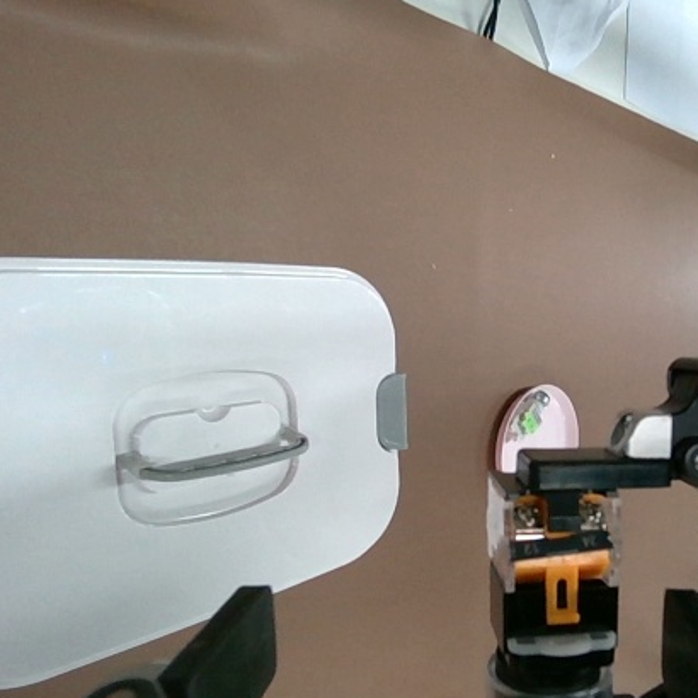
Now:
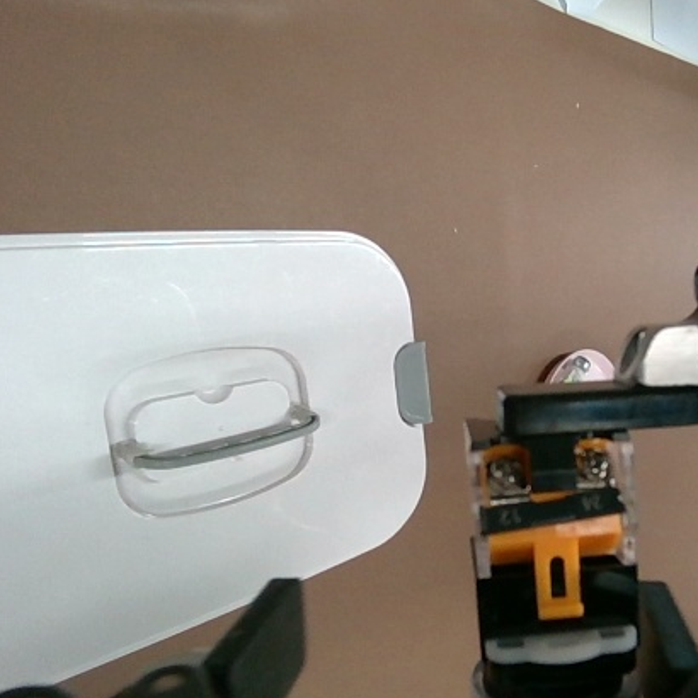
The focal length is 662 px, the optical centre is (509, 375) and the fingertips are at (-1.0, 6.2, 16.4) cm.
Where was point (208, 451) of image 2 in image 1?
[208, 467]
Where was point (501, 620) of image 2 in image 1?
[520, 624]
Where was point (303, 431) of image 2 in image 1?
[294, 452]
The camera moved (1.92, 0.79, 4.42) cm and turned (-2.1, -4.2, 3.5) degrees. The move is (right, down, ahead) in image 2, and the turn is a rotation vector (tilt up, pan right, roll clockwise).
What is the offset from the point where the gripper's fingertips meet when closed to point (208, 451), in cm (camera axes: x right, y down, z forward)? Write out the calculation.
In image 1: (208, 467)
Lens distortion: small
Without the rotation = (208, 467) rotated by (2.1, 4.2, -3.5) degrees = (271, 456)
Parallax in x = 271 - 208 = 63 px
Pixels from centre = 271 - 509 = -238 px
Depth = (focal length × move right - pixels from centre × move ahead) / parallax = (662 × 1.92 - (-238) × 4.42) / 63 = (1271.04 - (-1051.96)) / 63 = 2323 / 63 = 36.9 cm
Right of the camera = (x - centre x) × depth / focal length = (208 - 509) × 36.9 / 662 = -16.8 cm
Down from the camera = (y - centre y) × depth / focal length = (451 - 375) × 36.9 / 662 = 4.2 cm
From the fingertips = (right, down, depth) - fingertips = (-16.8, 4.2, 36.9) - (-1.0, 6.2, 16.4) = (-15.8, -2.0, 20.5) cm
Between the fingers? no
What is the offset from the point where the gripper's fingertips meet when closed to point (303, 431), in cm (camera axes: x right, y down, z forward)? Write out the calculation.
In image 1: (294, 452)
Lens distortion: small
Without the rotation = (294, 452) rotated by (2.1, 4.2, -3.5) degrees = (351, 437)
Parallax in x = 351 - 303 = 48 px
Pixels from centre = 351 - 509 = -158 px
Depth = (focal length × move right - pixels from centre × move ahead) / parallax = (662 × 1.92 - (-158) × 4.42) / 48 = (1271.04 - (-698.36)) / 48 = 1969.4 / 48 = 41.0 cm
Right of the camera = (x - centre x) × depth / focal length = (303 - 509) × 41.0 / 662 = -12.8 cm
Down from the camera = (y - centre y) × depth / focal length = (431 - 375) × 41.0 / 662 = 3.5 cm
From the fingertips = (right, down, depth) - fingertips = (-12.8, 3.5, 41.0) - (-1.0, 6.2, 16.4) = (-11.8, -2.7, 24.6) cm
Between the fingers? no
